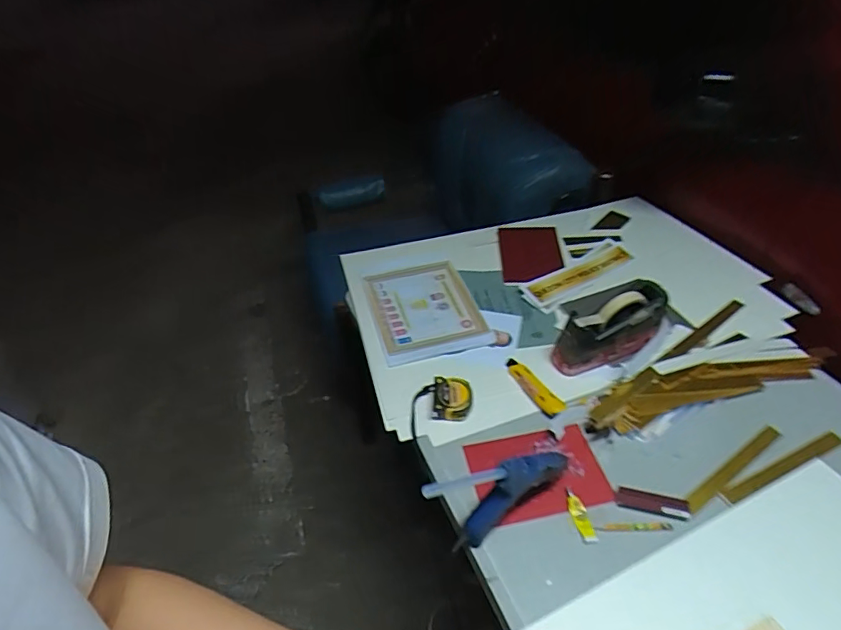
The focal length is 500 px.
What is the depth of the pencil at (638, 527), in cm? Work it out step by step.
Edge pixels: (594, 528), (672, 526)
Physical size across the line of sight ≈ 10.6 cm
Apparent size = √((672 − 594)² + (528 − 526)²) = 78 px
Distance = focal length × physical size / apparent size = 500 × 10.6 / 78 = 67.9 cm
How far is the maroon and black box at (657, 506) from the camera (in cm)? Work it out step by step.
Edge pixels: (614, 495), (690, 512)
Physical size across the line of sight ≈ 11.0 cm
Apparent size = √((690 − 614)² + (512 − 495)²) = 78 px
Distance = focal length × physical size / apparent size = 500 × 11.0 / 78 = 70.5 cm
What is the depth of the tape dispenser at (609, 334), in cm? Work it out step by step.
Edge pixels: (551, 350), (667, 310)
Physical size across the line of sight ≈ 21.7 cm
Apparent size = √((667 − 551)² + (350 − 310)²) = 123 px
Distance = focal length × physical size / apparent size = 500 × 21.7 / 123 = 88.2 cm
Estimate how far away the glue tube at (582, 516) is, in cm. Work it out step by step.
Edge pixels: (568, 489), (591, 542)
Physical size across the line of sight ≈ 8.1 cm
Apparent size = √((591 − 568)² + (542 − 489)²) = 58 px
Distance = focal length × physical size / apparent size = 500 × 8.1 / 58 = 69.8 cm
